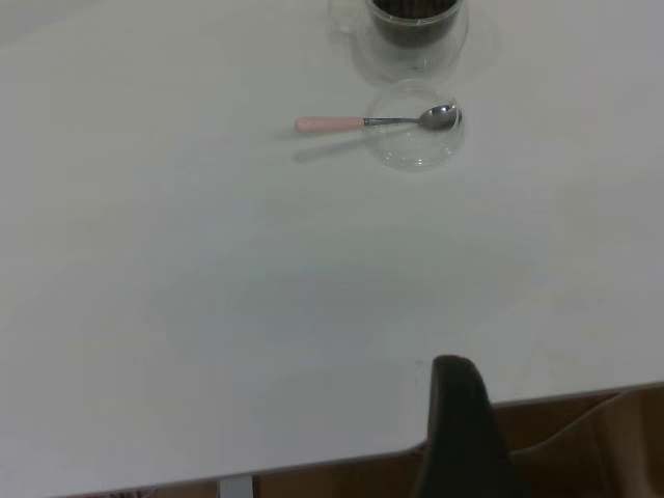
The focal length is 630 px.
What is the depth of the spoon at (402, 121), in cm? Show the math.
True size ≈ 14.1 cm
Endpoints: (298, 131), (460, 116)
Size in the image = √((460 - 298)² + (131 - 116)²) = 163 px
Distance from the camera = focal length × true size / size in the image = 630 × 14.1 / 163 = 54.5 cm
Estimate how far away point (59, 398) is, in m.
0.470
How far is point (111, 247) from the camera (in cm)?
52.4
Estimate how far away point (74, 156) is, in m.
0.567
